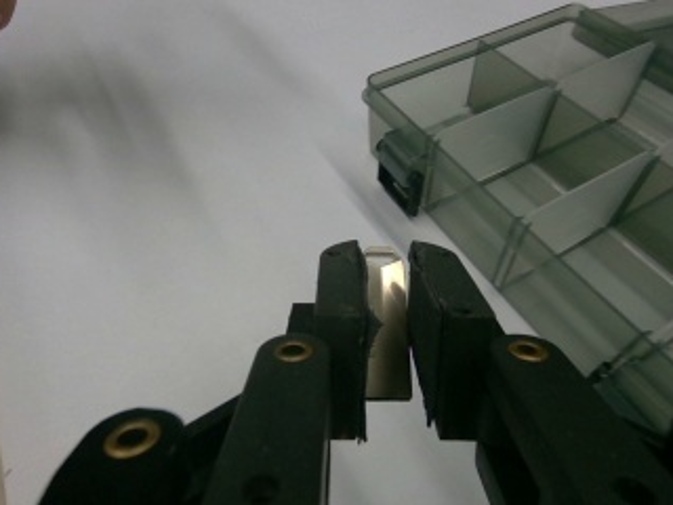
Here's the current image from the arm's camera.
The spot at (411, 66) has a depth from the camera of 204 millimetres.
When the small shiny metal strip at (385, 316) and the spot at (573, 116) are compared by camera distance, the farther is the spot at (573, 116).
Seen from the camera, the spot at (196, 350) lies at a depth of 170 millimetres.
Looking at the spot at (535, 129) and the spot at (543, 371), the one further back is the spot at (535, 129).
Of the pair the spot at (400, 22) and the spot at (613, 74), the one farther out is the spot at (400, 22).
